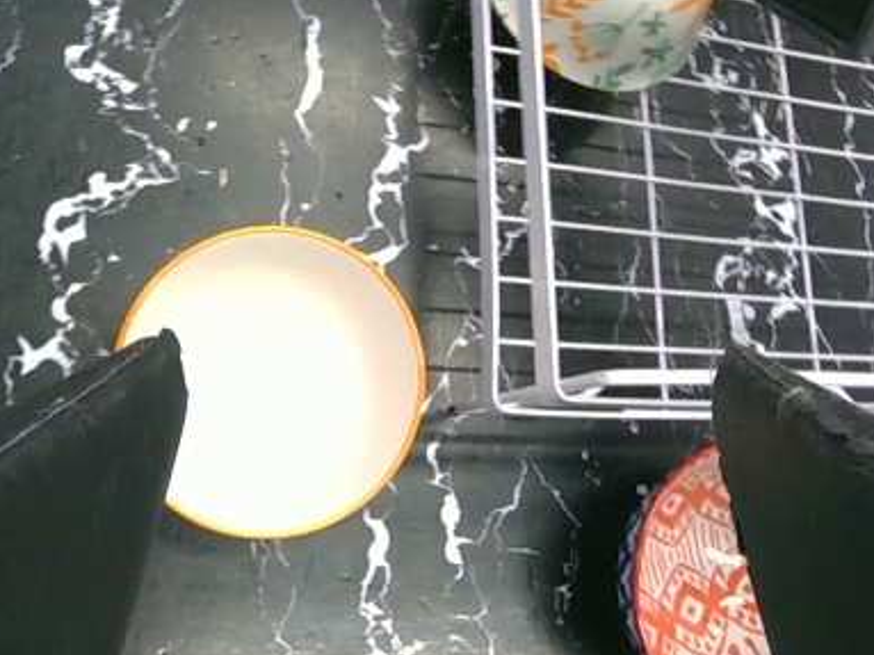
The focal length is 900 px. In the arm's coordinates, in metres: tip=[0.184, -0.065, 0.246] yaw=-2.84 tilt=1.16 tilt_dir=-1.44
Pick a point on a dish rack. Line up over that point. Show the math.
Dish rack: pixel (758, 201)
Spot straight below the gripper: (256, 422)
Offset right in the picture ≈ 0.268 m
Offset up in the picture ≈ 0.127 m
Picture right, in the arm's axes = (cos(yaw), sin(yaw)) = (cos(-2.84), sin(-2.84)) = (-0.955, -0.297)
Picture up, in the arm's axes = (-sin(yaw), cos(yaw)) = (0.297, -0.955)
Move = offset right * picture right + offset up * picture up = 0.268 * (-0.955, -0.297) + 0.127 * (0.297, -0.955) = (-0.218, -0.201) m
New position = tip + move = (0.184, -0.065) + (-0.218, -0.201) = (-0.034, -0.266) m
Length of the move = sqrt((-0.218)^2 + (-0.201)^2) = 0.297 m
Lined up already (within 0.02 m)? 0.297 >= 0.02, so no
